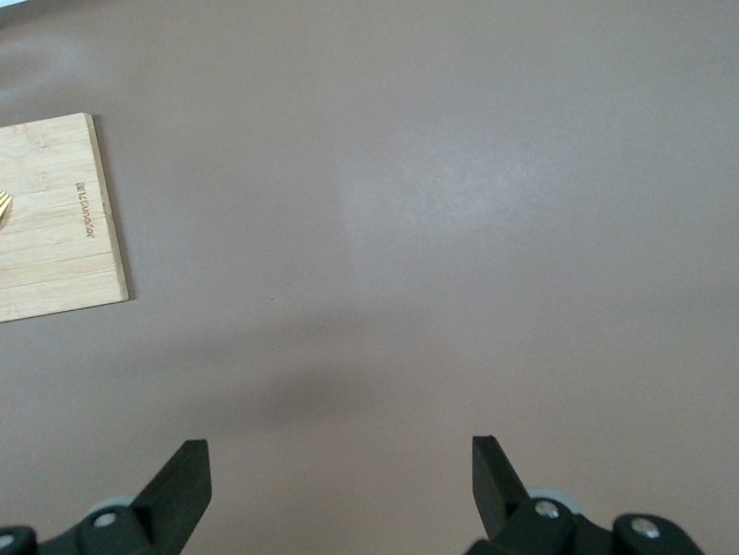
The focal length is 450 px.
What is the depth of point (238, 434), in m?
0.58
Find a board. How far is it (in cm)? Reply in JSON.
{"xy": [60, 254], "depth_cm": 54.7}
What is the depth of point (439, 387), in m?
0.57
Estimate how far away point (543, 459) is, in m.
0.57
